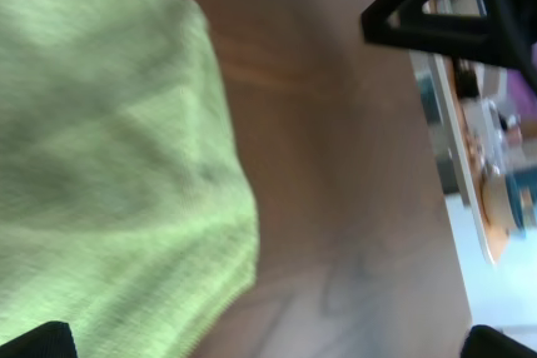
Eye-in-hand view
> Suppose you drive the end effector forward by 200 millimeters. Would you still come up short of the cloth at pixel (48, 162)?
No.
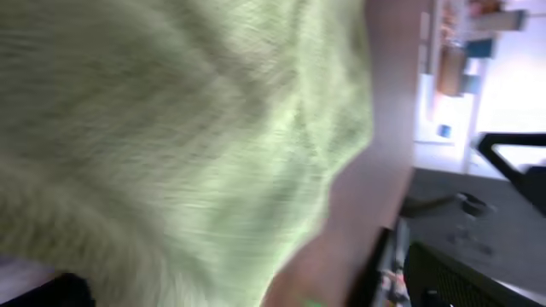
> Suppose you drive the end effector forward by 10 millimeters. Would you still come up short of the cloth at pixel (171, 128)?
Yes.
